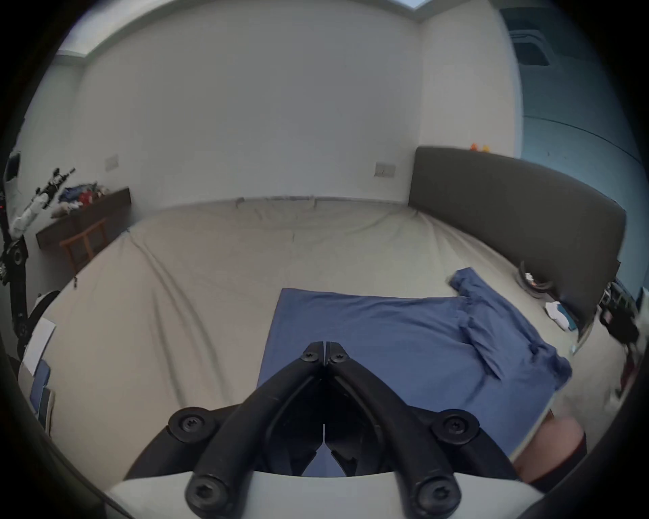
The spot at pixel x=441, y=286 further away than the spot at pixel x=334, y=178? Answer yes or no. no
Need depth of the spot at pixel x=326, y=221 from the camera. 0.867 meters
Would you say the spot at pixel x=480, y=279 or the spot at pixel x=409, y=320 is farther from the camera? the spot at pixel x=480, y=279
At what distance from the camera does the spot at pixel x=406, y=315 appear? 0.381 meters
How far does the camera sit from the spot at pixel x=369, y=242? 0.703 meters
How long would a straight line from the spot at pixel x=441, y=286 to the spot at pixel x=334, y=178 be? 1.066 meters
